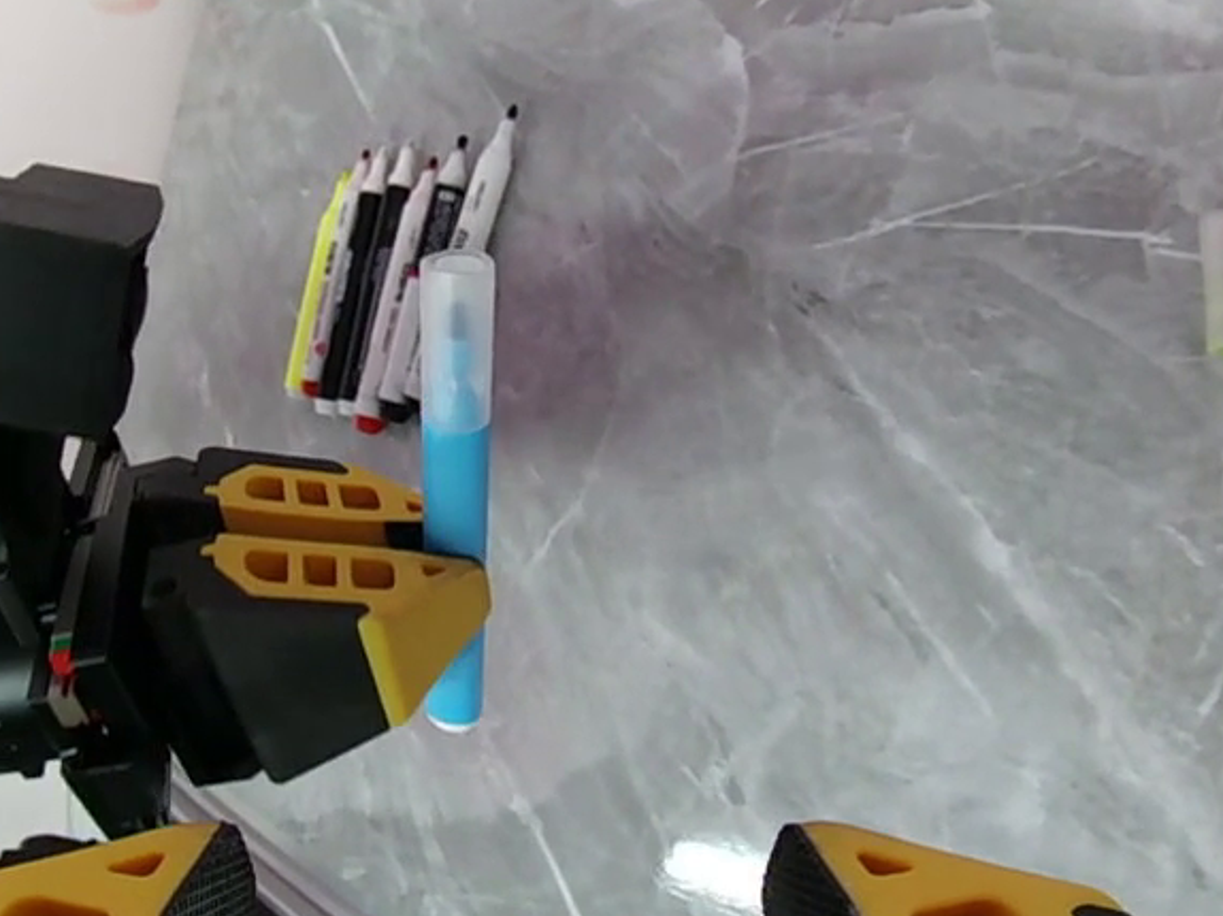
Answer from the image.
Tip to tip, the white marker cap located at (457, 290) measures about 3.8 centimetres.
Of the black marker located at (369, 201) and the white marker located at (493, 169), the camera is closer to the white marker.
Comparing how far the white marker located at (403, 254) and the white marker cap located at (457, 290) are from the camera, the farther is the white marker.
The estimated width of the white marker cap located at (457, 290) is 1.5 centimetres.
